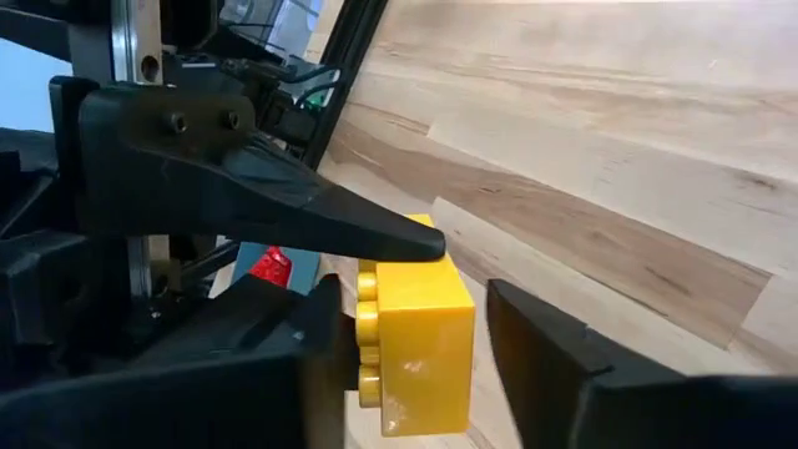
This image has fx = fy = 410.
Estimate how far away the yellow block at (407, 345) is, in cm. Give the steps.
Actual size: about 2.3 cm
Edges: (365, 348), (471, 343)
Size in pixels = sqrt((471 - 365)^2 + (348 - 343)^2) = 106 px
Distance from the camera = focal length * actual size / size in pixels = 410 * 2.3 / 106 = 8.9 cm
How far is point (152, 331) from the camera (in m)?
0.12
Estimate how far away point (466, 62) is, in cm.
37.6
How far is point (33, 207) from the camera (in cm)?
9.4
